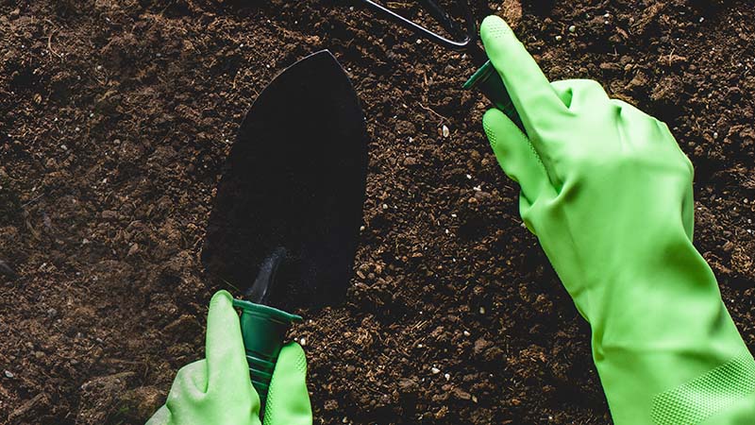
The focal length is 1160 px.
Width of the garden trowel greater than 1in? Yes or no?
yes

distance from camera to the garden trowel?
~26.1in

